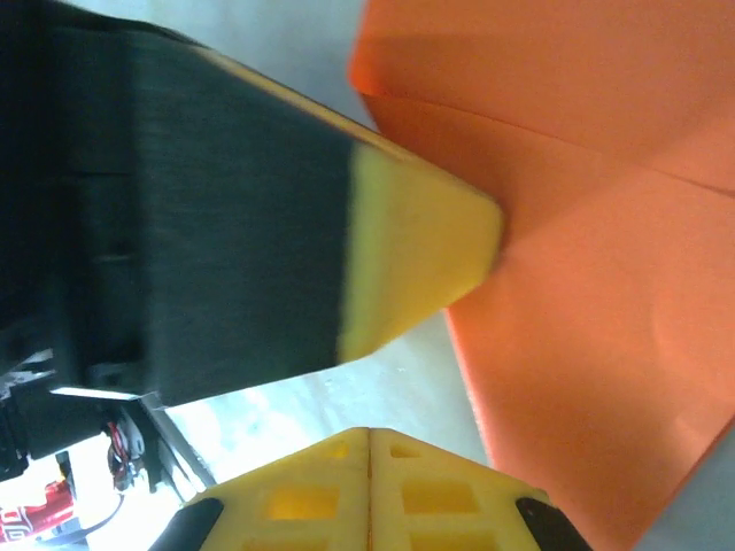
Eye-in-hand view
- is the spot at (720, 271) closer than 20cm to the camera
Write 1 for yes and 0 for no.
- 1
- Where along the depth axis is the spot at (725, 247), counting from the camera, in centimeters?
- 6.7cm.
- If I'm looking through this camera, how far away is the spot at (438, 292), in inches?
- 3.2in.
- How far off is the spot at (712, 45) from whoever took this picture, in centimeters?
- 6.3cm.
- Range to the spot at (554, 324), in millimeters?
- 90mm.
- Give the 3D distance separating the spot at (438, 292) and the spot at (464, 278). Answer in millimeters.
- 8mm.
